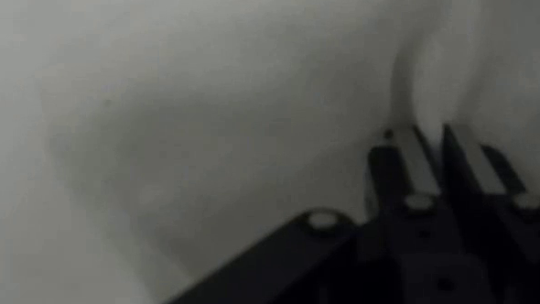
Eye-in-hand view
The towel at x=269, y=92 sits seventeen centimetres from the camera.
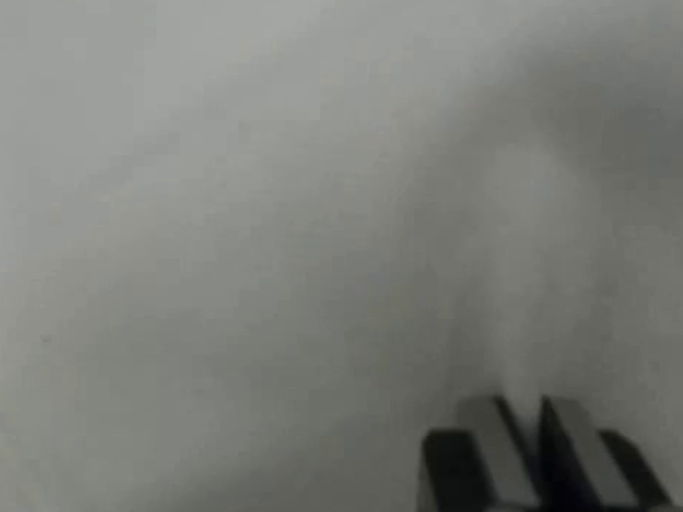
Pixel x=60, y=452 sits twenty centimetres from the camera.
